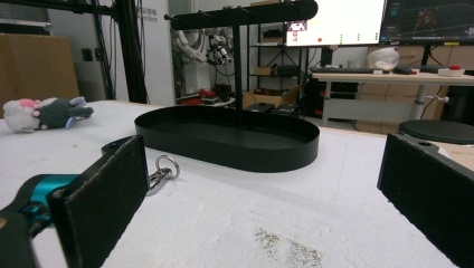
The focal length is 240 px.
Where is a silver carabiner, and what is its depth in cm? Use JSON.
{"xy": [162, 175], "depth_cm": 26.5}
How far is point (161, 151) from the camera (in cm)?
34.5
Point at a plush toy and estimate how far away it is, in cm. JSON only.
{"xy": [30, 115], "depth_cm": 42.1}
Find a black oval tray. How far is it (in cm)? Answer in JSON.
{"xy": [247, 141], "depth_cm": 38.3}
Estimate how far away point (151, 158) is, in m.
0.325
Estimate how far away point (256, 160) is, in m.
0.280
